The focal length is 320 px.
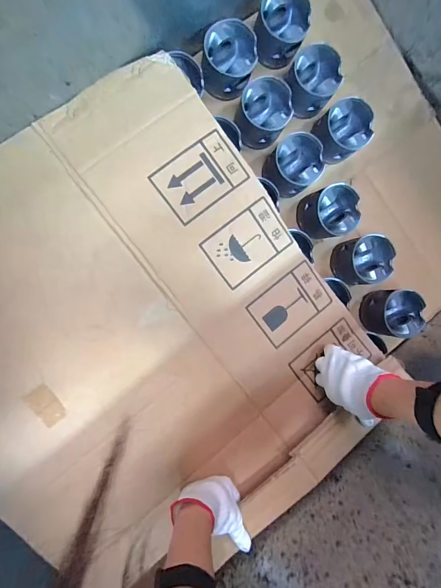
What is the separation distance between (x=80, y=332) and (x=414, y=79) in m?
0.794

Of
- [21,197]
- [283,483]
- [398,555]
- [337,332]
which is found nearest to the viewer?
[398,555]

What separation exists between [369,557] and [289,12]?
81.0 cm

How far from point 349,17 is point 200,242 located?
0.555 metres

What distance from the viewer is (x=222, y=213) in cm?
49.7

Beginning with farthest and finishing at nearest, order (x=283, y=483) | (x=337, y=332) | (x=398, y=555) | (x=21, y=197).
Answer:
(x=337, y=332)
(x=283, y=483)
(x=21, y=197)
(x=398, y=555)

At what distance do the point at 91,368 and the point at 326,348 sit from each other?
1.231 ft

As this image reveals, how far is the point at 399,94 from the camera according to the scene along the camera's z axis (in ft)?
2.114

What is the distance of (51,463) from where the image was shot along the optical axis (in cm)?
48.4

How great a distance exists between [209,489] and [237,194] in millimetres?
452

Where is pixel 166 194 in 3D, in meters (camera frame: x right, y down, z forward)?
(-0.082, -0.149, 0.483)

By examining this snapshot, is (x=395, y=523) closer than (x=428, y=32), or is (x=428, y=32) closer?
(x=395, y=523)

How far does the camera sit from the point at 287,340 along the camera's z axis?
54.2 cm

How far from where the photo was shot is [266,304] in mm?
529

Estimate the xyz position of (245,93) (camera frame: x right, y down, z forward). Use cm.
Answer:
(4.2, -33.4, 53.6)

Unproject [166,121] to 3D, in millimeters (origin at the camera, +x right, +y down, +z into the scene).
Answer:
(-82, -261, 486)

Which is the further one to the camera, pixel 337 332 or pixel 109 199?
pixel 337 332

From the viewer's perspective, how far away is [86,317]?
1.522ft

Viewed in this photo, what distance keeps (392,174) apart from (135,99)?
0.522 m

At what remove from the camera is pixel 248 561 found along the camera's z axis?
1.578ft

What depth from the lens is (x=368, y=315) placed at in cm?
62.5

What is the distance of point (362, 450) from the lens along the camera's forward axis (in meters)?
0.515

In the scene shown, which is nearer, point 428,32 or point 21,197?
point 21,197
